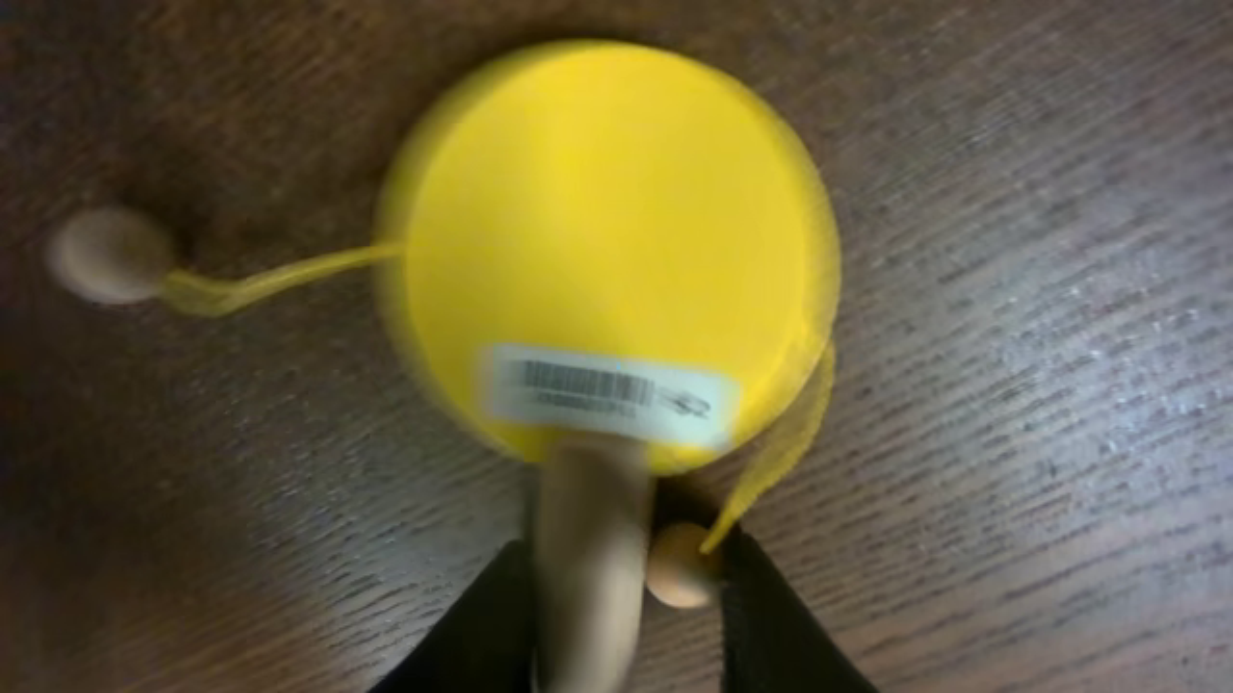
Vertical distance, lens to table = 8.0 centimeters.
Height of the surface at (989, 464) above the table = 0.0 centimeters.
